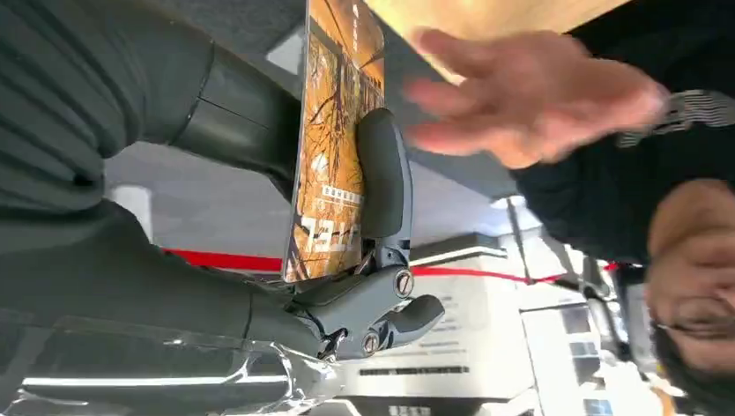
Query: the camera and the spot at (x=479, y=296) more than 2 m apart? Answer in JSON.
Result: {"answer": true}
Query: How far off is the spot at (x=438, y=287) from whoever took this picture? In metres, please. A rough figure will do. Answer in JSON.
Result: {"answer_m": 5.4}
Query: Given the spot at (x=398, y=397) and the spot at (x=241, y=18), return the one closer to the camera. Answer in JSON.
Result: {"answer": "spot at (x=241, y=18)"}
